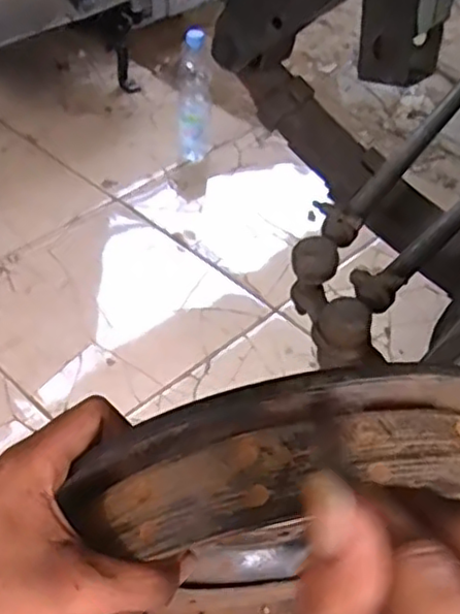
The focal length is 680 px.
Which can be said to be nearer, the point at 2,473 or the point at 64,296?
the point at 2,473

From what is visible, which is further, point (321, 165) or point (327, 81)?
point (327, 81)

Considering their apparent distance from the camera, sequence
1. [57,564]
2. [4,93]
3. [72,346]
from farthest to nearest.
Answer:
1. [4,93]
2. [72,346]
3. [57,564]

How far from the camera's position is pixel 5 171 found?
1312mm

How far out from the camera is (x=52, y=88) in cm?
160.0

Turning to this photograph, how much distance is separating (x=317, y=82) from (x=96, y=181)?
641mm

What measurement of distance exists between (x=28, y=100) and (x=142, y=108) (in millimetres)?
259

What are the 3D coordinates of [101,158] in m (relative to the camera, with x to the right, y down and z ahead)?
(-0.257, -0.292, 1.374)

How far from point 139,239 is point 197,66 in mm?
359

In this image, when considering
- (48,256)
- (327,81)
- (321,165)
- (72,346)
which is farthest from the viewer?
(327,81)

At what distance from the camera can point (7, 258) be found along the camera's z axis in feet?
3.692

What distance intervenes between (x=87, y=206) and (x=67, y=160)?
175mm

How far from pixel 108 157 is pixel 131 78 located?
0.300 metres

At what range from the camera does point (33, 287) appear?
1.088 m

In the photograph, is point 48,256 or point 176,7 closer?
point 48,256

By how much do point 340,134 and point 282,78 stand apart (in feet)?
0.283

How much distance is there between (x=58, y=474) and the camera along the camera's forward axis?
287 millimetres

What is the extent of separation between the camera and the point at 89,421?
0.297 metres

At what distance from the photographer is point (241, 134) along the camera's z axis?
1.443 m

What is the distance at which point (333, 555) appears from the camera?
0.536ft

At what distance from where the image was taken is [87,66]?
1.676m

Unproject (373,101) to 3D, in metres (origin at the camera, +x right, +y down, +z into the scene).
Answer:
(0.317, -0.452, 1.594)

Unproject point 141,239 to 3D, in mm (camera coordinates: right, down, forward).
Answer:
(-155, -115, 1194)
